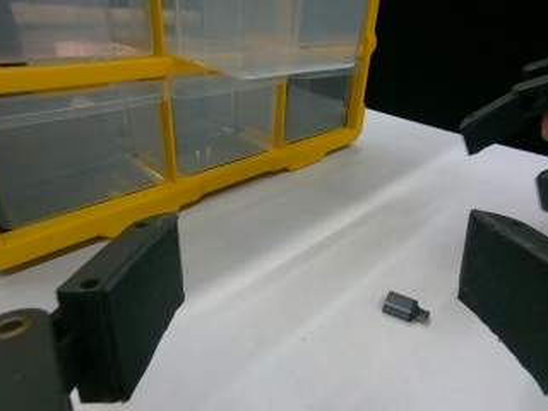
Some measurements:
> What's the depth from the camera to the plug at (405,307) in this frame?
21.8 cm
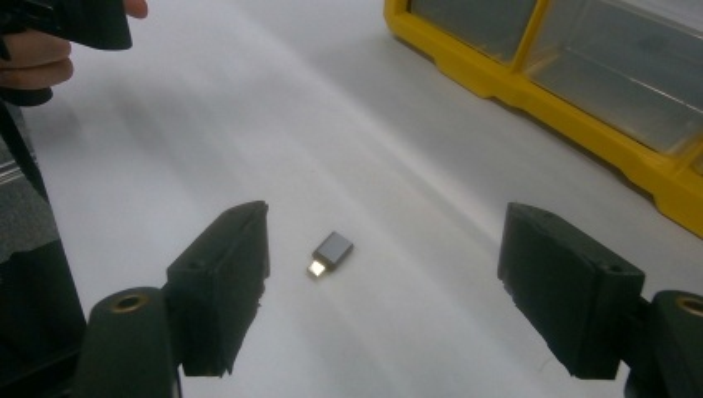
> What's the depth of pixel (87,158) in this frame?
23.8 cm
